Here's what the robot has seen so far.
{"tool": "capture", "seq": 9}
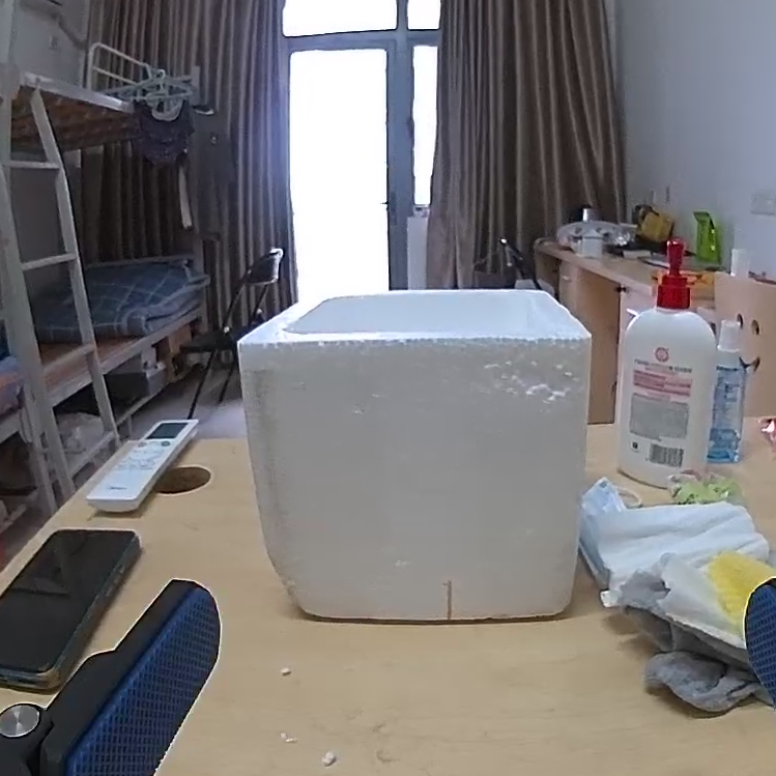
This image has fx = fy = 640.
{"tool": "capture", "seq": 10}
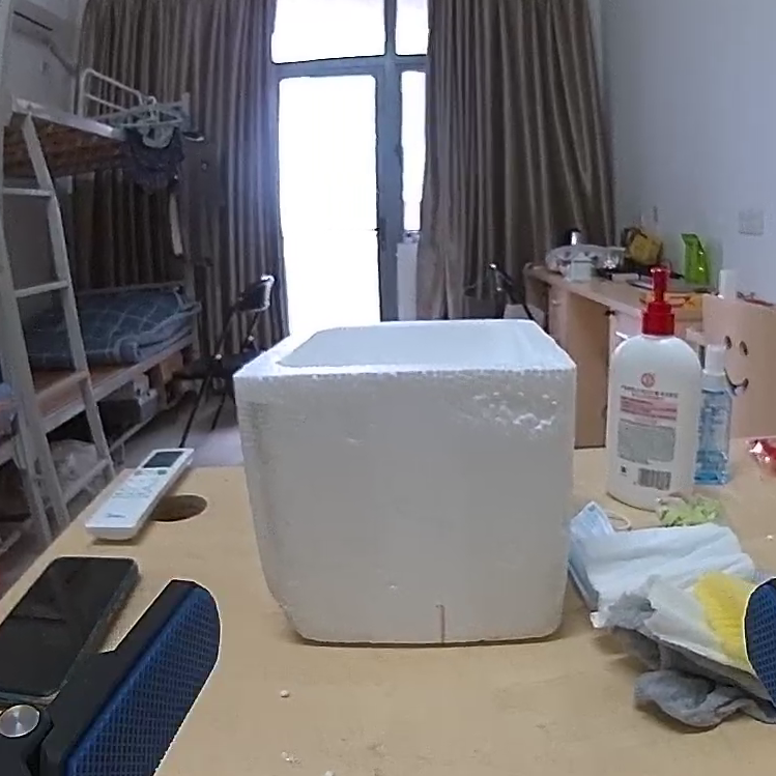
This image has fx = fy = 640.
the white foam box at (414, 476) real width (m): 0.17
